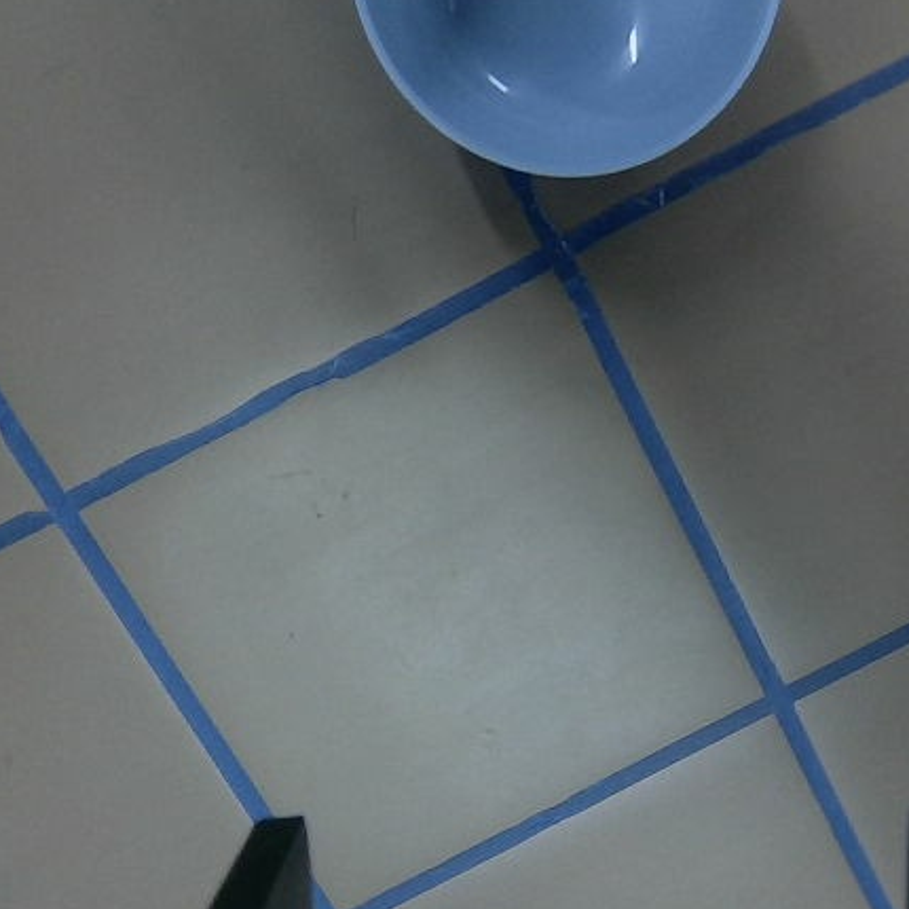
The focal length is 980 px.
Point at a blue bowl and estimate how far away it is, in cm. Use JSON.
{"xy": [550, 70], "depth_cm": 39.5}
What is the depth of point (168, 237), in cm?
40.4
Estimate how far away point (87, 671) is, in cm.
43.5
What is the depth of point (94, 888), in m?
0.456
